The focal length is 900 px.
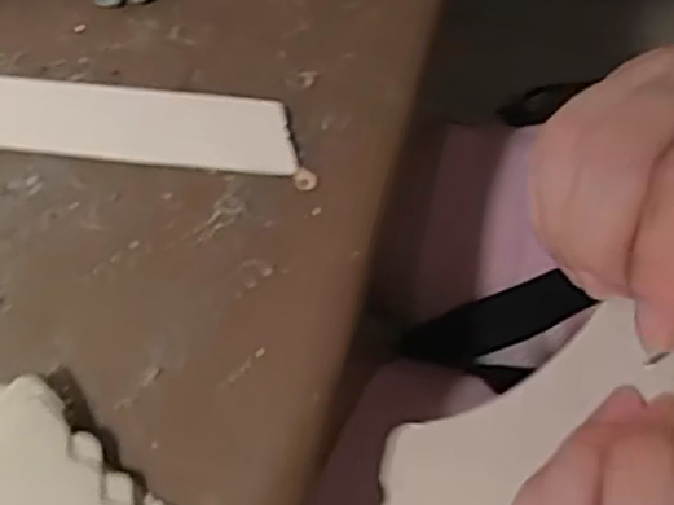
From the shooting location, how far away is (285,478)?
35.9cm

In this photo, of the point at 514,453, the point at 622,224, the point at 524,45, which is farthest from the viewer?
the point at 524,45

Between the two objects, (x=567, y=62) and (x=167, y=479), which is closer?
(x=167, y=479)

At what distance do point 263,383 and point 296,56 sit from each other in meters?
0.14

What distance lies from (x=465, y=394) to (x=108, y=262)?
0.28 meters

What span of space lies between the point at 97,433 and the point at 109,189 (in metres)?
0.10

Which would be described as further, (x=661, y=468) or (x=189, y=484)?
(x=189, y=484)

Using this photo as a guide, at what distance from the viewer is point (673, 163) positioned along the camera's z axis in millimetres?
232

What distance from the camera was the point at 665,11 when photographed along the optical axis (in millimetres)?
1219

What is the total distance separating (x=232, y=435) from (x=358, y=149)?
13.0cm

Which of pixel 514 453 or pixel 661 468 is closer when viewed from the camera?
pixel 661 468

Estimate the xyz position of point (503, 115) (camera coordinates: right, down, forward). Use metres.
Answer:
(0.210, -0.175, 1.168)

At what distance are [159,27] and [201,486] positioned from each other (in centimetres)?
19.7

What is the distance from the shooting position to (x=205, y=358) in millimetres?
366

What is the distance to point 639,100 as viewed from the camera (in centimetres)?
23.8

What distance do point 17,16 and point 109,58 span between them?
0.05 meters

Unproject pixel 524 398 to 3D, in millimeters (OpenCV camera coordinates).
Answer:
(57, 44, 292)

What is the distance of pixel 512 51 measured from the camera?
1.19 meters

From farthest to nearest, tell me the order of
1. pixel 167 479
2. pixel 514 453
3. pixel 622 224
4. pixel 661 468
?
pixel 167 479
pixel 514 453
pixel 622 224
pixel 661 468

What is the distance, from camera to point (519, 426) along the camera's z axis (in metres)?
0.29

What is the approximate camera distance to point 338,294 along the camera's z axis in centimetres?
37.6

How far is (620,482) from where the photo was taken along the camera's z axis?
0.22m

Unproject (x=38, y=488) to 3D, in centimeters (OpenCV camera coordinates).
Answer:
(-11.0, 8.7, 33.1)
